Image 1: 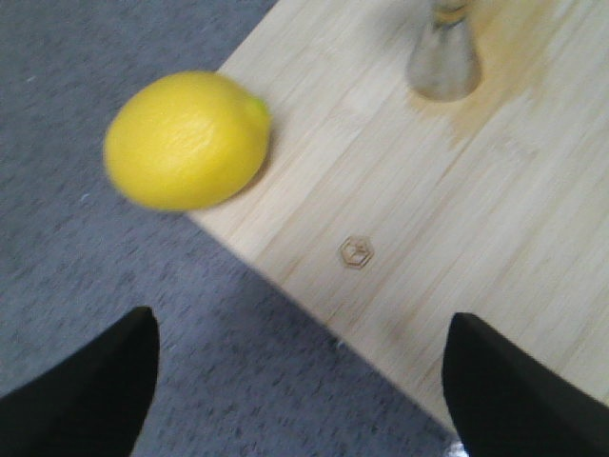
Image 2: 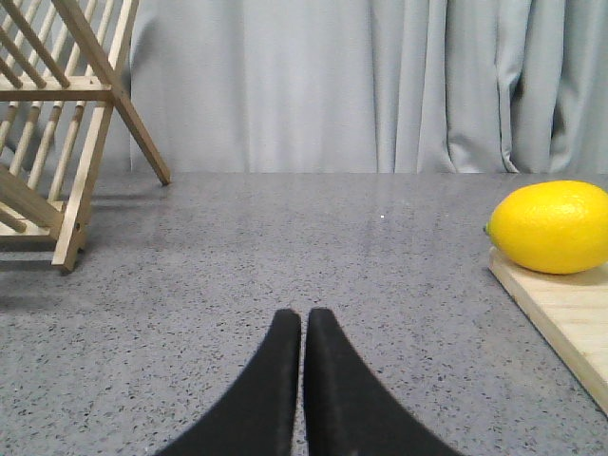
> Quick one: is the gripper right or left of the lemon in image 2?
Left
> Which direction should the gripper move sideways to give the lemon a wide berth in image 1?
Right
